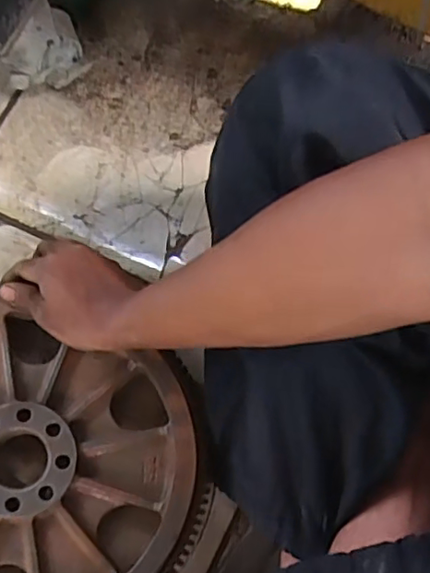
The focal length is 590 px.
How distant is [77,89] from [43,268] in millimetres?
267

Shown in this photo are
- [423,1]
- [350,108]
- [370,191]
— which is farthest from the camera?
[423,1]

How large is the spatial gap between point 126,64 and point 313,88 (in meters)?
0.364

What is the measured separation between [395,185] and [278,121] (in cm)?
13.0

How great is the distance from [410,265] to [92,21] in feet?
1.713

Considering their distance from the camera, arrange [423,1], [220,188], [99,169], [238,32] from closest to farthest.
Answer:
[220,188], [423,1], [99,169], [238,32]

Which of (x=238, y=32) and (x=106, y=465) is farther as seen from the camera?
(x=238, y=32)

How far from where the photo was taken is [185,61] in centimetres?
70.4

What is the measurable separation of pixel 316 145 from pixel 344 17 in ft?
1.320

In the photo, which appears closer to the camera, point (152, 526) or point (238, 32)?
point (152, 526)

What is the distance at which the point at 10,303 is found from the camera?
527mm

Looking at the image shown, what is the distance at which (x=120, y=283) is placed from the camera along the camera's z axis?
1.663 feet

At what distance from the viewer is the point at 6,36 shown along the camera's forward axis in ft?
1.870

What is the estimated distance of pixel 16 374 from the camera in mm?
519

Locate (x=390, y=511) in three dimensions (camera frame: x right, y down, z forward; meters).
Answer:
(0.125, 0.160, 0.402)

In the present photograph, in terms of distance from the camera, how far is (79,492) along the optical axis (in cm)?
47.7

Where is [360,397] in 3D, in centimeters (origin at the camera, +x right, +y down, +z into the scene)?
(10.1, 7.9, 40.7)

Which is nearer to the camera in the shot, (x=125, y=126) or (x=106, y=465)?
(x=106, y=465)

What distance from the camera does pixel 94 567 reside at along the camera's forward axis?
0.456m

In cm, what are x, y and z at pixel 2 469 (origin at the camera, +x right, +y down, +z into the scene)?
(-19.5, 16.8, 51.3)

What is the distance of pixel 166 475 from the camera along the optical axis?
19.13 inches

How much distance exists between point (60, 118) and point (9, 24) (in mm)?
114

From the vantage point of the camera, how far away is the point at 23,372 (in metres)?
0.522
